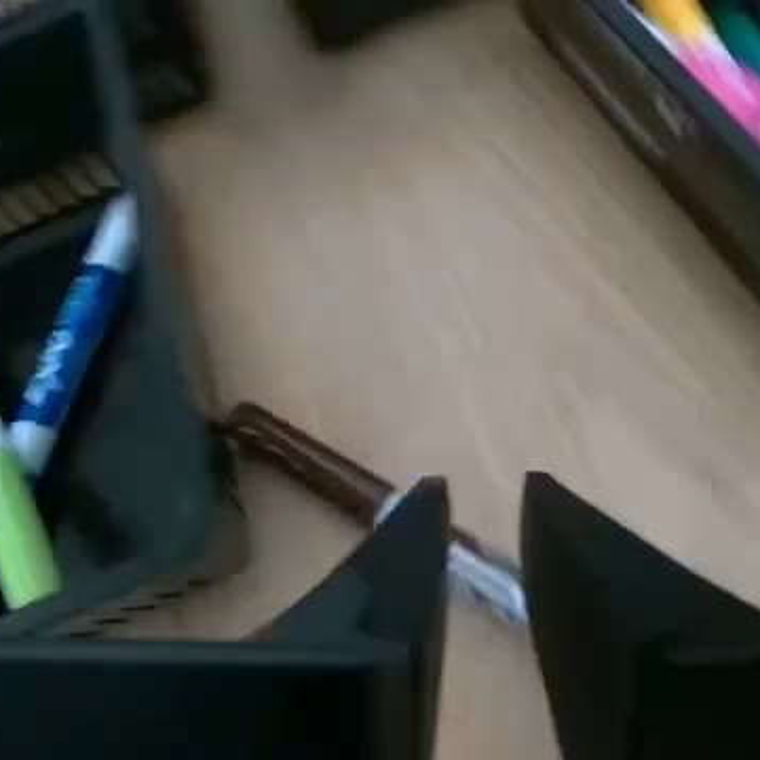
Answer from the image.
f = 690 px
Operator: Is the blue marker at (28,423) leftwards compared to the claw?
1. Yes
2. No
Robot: 1
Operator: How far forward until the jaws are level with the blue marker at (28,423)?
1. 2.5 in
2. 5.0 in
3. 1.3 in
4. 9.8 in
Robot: 1
